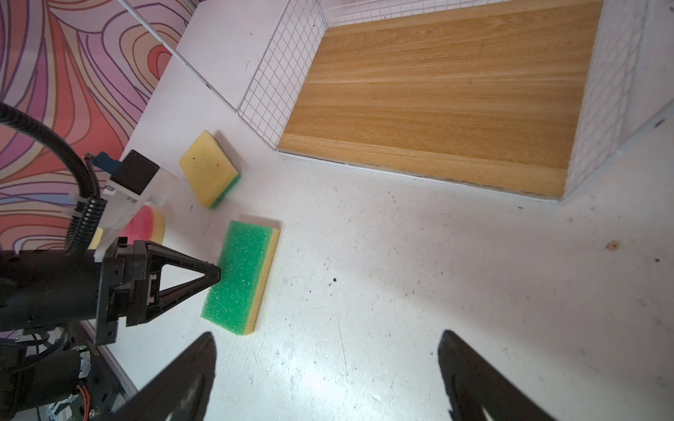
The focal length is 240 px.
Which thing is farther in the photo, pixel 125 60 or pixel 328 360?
pixel 125 60

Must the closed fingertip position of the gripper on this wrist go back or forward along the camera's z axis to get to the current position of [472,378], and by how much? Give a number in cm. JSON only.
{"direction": "back", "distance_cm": 2.2}

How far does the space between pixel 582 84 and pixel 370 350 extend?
0.903 ft

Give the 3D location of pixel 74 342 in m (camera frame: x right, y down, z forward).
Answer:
(-0.416, 0.205, 0.389)

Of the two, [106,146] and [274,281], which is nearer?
[274,281]

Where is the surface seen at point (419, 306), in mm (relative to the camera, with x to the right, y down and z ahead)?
(83, 79, 207)

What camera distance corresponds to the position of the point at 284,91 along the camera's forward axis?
0.314m

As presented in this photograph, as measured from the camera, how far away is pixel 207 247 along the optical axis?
13.51 inches

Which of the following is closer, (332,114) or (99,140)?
(332,114)

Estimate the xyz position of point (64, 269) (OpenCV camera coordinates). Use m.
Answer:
(-0.212, 0.046, 0.191)

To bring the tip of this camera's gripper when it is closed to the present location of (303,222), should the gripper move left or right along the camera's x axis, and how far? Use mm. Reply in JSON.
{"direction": "left", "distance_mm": 27}

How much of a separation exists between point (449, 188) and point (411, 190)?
0.113 ft

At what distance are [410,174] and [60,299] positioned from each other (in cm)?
31.8

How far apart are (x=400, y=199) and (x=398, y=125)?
76mm

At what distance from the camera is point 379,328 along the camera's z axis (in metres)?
0.215

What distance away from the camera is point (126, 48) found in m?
0.565

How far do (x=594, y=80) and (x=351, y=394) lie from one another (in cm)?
31.4

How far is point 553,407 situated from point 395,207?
0.561 feet

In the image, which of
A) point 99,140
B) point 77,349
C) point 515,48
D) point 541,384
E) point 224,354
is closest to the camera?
point 541,384

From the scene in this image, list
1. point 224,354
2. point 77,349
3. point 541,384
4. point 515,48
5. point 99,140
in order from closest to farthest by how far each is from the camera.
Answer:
point 541,384 < point 515,48 < point 224,354 < point 77,349 < point 99,140

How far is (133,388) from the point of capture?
322mm

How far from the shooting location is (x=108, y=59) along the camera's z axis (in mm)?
544

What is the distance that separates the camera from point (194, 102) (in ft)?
1.581

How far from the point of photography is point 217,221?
35.1 centimetres

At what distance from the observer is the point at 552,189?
183mm

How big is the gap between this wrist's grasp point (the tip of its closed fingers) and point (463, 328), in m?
0.150

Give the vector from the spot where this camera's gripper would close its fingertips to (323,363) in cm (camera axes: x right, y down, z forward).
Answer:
(-0.2, 8.8, 13.1)
